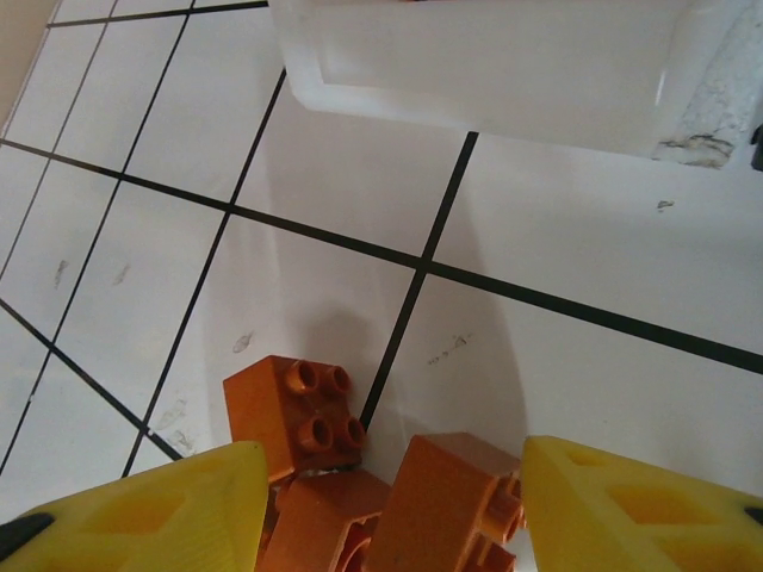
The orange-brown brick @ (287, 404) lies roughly 1.6 in from the fingertips.
